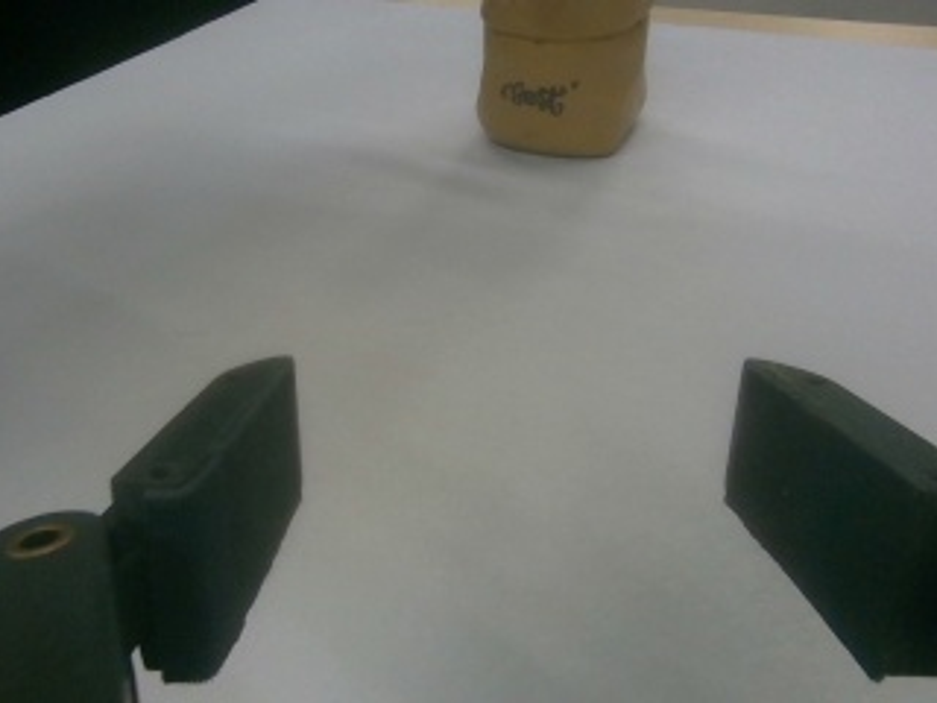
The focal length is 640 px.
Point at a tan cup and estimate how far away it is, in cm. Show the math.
Pixel: (563, 77)
Opposite edges: (482, 74), (646, 80)
Size in pixels = sqrt((646 - 482)^2 + (80 - 74)^2) = 164 px
Real size: about 7.8 cm
Distance from the camera = focal length * real size / size in pixels = 640 * 7.8 / 164 = 30.4 cm
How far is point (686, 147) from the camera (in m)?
0.312
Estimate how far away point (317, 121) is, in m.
0.387
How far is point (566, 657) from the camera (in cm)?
15.0
